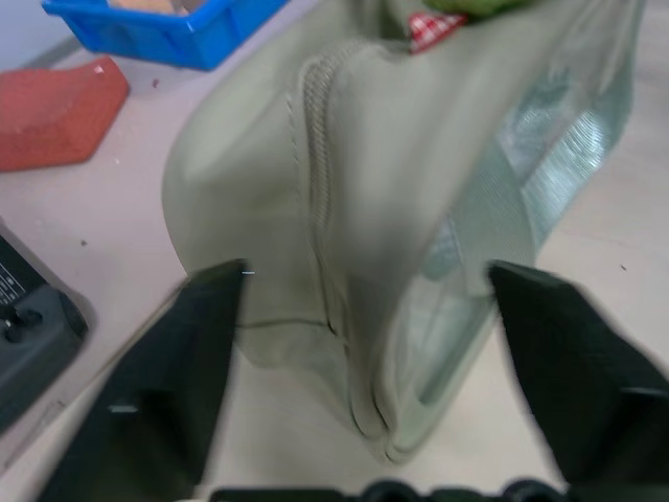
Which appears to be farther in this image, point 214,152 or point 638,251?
point 638,251

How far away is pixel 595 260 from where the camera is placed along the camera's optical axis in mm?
238

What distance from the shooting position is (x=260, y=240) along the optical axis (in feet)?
0.38

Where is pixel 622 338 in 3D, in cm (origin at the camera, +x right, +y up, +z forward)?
(5.0, -1.5, 7.1)

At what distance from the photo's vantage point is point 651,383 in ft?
0.21

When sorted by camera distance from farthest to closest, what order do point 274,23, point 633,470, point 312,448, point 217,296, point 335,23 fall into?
point 274,23 > point 312,448 > point 335,23 > point 217,296 > point 633,470

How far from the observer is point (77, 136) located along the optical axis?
361mm

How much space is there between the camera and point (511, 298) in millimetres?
95

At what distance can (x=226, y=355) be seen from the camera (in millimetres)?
89

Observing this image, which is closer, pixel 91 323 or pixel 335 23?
pixel 335 23

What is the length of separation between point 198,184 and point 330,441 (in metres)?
0.14

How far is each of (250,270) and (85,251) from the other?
241mm

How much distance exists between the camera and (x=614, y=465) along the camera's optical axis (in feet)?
0.22

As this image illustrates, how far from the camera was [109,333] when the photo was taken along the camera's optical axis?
0.817 feet

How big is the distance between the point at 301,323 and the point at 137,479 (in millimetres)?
78

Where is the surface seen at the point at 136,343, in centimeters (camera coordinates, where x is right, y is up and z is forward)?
(-3.5, -1.6, 7.2)

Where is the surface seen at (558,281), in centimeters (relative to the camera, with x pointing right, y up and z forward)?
(4.7, -0.6, 8.6)

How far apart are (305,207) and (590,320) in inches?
2.61

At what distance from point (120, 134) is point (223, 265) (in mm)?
350

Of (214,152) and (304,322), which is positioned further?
(304,322)

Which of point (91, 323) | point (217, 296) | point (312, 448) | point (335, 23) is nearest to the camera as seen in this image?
point (217, 296)

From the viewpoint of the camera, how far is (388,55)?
10.1 cm

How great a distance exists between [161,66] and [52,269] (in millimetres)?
266
